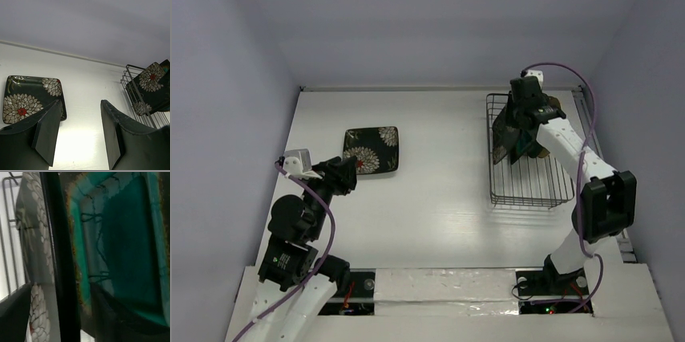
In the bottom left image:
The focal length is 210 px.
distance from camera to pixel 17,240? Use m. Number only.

0.310

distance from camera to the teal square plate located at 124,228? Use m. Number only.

0.185

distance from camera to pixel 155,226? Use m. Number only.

0.147

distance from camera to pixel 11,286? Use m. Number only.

0.306

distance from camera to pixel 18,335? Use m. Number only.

0.106

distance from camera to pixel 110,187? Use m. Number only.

0.194

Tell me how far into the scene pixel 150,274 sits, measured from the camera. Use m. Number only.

0.160

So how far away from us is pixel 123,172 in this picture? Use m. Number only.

0.173

